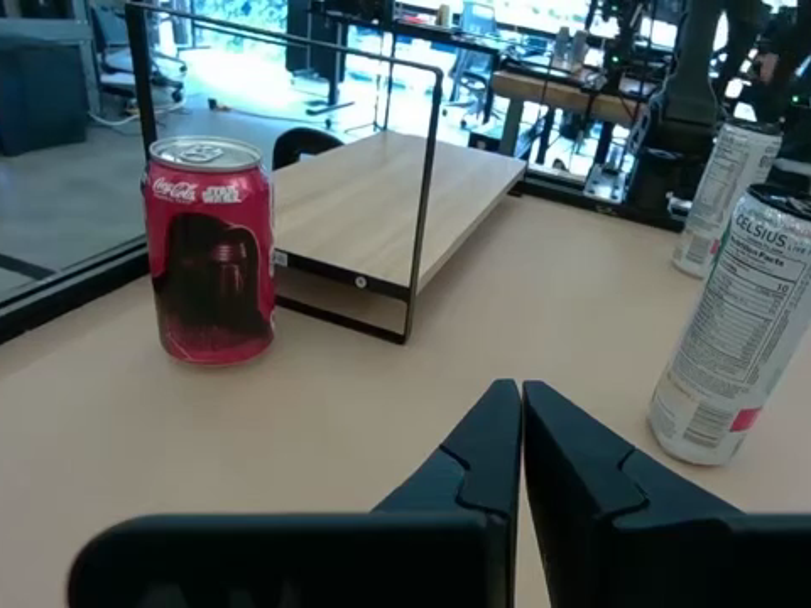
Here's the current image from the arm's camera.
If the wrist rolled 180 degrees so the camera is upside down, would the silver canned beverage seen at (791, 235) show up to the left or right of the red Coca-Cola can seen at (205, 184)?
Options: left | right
left
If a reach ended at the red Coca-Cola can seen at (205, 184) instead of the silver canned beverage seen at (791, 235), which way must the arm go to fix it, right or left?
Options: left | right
right
